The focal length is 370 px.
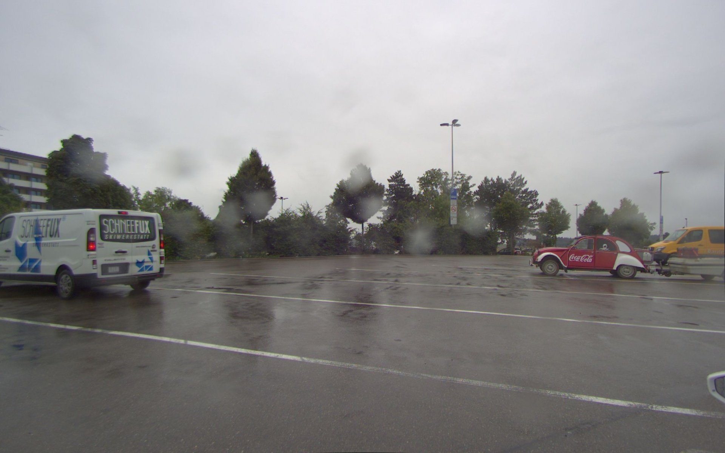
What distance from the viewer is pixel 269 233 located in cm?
2375

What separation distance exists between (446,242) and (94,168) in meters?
23.8

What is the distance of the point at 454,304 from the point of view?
30283 millimetres

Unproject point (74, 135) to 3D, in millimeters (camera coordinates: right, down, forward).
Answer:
(-17259, -5345, 22040)

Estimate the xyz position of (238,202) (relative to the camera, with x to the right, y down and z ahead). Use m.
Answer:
(-7.66, -1.57, 22.36)

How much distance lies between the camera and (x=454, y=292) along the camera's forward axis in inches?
1201

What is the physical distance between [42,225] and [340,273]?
1830 centimetres

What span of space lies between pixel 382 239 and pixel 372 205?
8.42 ft

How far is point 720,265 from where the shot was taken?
40.1ft

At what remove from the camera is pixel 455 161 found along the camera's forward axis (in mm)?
30274

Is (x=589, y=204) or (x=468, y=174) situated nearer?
(x=589, y=204)

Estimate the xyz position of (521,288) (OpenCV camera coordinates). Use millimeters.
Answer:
(4127, 1514, 9838)

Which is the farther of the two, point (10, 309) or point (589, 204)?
point (589, 204)

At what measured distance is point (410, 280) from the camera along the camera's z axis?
11.2 m

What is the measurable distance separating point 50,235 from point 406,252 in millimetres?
21912

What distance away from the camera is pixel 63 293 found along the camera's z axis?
8315 mm

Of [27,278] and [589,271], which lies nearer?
[27,278]

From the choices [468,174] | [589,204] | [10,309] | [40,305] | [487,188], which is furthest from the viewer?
[468,174]

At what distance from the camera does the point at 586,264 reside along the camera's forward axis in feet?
44.6

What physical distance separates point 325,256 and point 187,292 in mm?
8529

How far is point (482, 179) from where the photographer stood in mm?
58433

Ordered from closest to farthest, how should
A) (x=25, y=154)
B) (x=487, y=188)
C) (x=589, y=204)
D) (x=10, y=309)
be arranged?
(x=10, y=309)
(x=589, y=204)
(x=487, y=188)
(x=25, y=154)

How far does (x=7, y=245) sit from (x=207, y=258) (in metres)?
12.7
